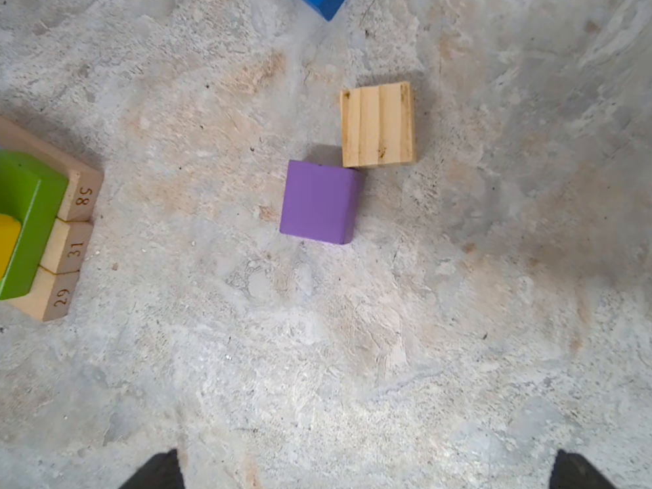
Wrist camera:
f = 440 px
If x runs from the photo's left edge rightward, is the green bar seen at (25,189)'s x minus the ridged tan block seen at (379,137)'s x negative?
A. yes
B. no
A. yes

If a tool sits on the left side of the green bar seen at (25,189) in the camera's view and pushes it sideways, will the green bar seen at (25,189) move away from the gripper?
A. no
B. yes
A. no

